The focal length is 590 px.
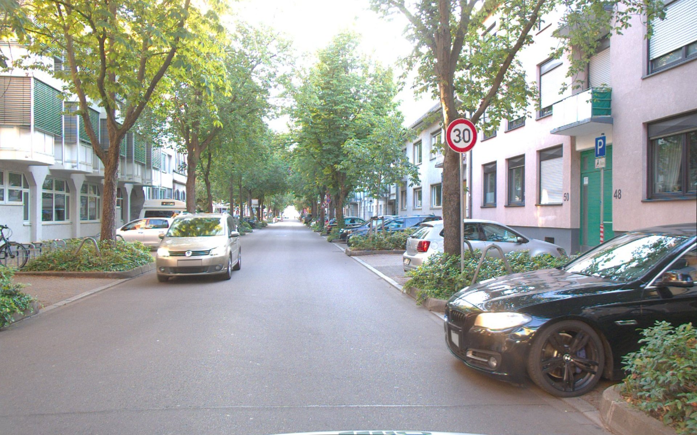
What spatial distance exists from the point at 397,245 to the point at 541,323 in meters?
19.7

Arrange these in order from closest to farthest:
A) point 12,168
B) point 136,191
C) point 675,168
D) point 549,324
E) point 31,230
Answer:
point 549,324 < point 675,168 < point 12,168 < point 31,230 < point 136,191

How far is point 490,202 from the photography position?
27.4 meters

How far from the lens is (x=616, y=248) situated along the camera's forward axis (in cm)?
660

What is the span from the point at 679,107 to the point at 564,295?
35.2ft

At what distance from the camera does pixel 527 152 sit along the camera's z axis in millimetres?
22602

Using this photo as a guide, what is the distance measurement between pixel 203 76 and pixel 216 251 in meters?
4.38

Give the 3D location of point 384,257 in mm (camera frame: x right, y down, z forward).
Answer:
(1149, 1550, 21992)

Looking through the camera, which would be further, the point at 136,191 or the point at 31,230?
the point at 136,191

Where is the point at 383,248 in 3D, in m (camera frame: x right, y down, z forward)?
(1.21, 1.34, 24.07)

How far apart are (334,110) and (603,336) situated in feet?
102

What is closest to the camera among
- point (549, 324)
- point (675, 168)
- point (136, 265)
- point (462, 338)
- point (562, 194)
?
point (549, 324)

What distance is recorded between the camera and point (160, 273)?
16.7 m

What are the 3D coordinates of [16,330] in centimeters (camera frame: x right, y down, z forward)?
(-480, 158, 833)

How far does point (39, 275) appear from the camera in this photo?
14687 millimetres

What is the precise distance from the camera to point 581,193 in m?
19.0

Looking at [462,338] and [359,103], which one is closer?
[462,338]

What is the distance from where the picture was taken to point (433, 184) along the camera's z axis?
1508 inches

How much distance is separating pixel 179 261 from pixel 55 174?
52.5 ft

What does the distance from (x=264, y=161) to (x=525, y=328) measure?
145 ft

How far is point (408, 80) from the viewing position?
1321 cm

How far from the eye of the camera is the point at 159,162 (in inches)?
1675

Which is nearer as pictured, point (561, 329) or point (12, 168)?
point (561, 329)
